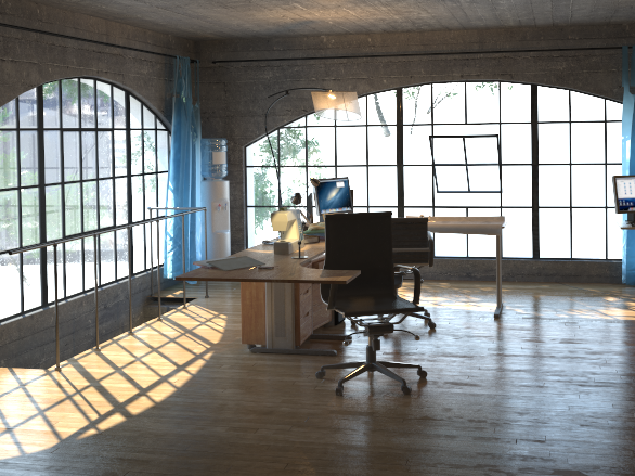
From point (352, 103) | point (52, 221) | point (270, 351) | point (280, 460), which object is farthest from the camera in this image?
point (52, 221)

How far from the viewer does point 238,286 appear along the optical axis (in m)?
9.55

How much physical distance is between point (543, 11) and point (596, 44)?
1.38 meters

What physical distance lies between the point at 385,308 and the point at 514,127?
16.9 meters

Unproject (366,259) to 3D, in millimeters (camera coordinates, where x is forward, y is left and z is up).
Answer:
(6007, -309, -132)

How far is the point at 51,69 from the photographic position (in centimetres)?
728

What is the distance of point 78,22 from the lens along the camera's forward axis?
7.67 m

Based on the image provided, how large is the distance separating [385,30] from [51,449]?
5.90 meters

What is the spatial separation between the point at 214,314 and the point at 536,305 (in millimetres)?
2763

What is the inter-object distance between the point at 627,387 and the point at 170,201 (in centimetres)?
510

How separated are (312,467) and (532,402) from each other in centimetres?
155

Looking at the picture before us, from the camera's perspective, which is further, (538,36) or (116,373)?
(538,36)

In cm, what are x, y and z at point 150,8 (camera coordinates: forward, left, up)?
(743, 132, 181)

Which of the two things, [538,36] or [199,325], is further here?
[538,36]

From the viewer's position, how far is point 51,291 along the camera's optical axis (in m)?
21.2

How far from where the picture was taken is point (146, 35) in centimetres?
895

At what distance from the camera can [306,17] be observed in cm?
822

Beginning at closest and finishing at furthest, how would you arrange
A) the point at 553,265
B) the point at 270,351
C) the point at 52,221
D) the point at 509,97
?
the point at 270,351
the point at 553,265
the point at 509,97
the point at 52,221

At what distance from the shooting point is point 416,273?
575cm

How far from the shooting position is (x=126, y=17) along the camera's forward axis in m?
8.03

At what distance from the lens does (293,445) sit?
475 centimetres

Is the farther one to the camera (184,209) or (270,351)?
(184,209)

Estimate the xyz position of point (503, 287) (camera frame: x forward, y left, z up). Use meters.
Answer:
(9.22, -1.78, -0.47)
